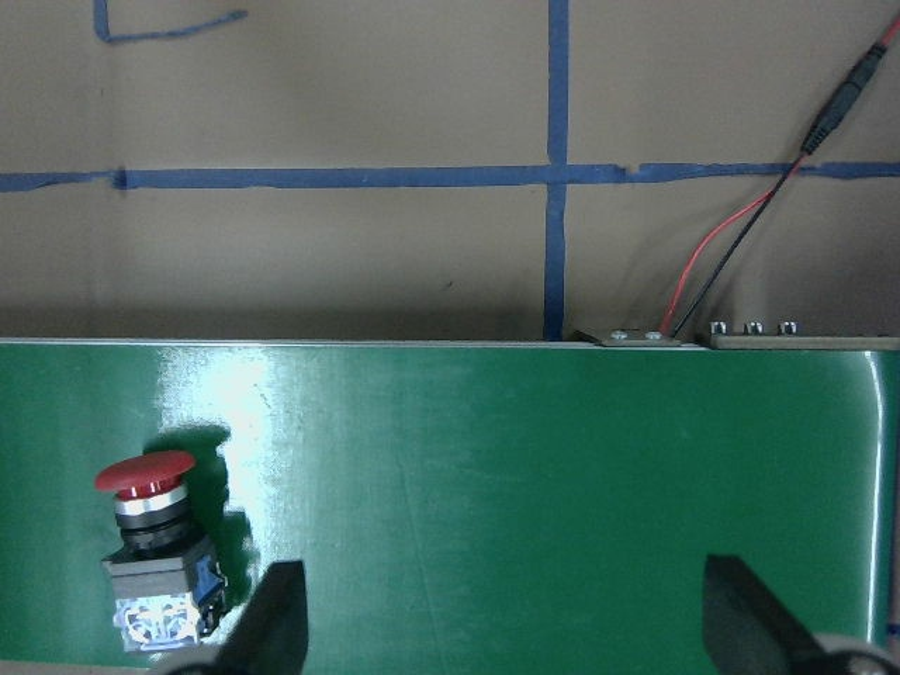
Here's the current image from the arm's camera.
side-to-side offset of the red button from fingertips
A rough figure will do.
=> 14 centimeters left to line up with the red button.
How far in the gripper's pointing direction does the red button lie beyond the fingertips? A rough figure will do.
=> I'd say 11 centimeters.
